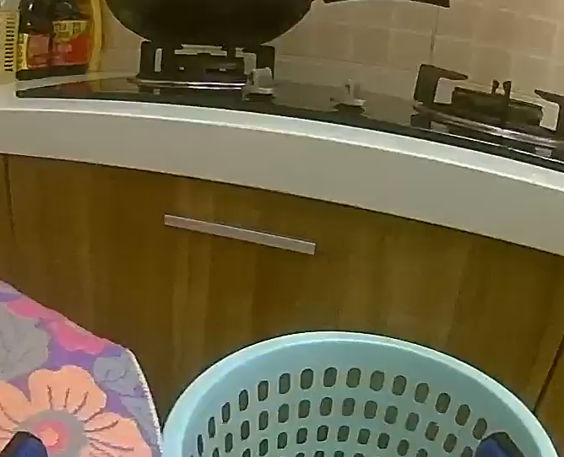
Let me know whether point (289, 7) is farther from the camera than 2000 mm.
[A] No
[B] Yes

A

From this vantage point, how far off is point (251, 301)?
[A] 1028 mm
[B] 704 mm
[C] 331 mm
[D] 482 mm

D

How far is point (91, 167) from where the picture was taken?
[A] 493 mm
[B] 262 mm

A

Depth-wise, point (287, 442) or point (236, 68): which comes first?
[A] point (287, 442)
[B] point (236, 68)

A

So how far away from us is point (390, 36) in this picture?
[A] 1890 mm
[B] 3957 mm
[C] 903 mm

C

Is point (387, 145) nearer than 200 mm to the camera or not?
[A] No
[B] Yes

A

